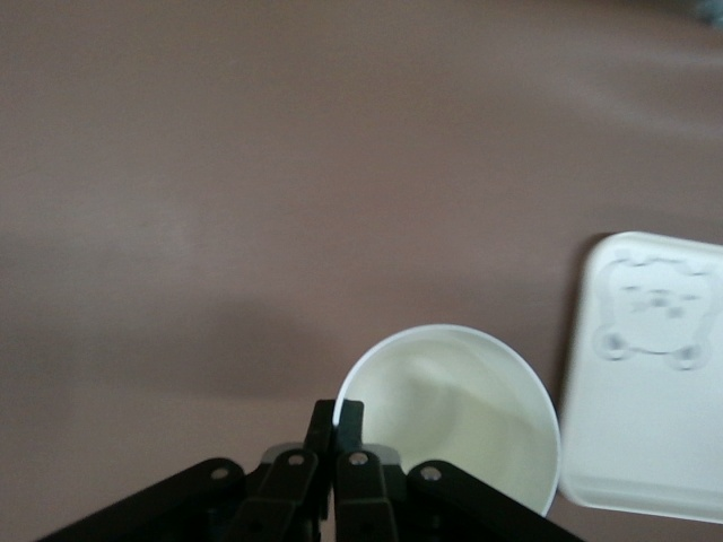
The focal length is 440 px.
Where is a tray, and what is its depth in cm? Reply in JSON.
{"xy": [650, 373], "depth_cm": 35.3}
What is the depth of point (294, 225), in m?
0.34
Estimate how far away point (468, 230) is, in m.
0.35
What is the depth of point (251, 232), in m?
0.34
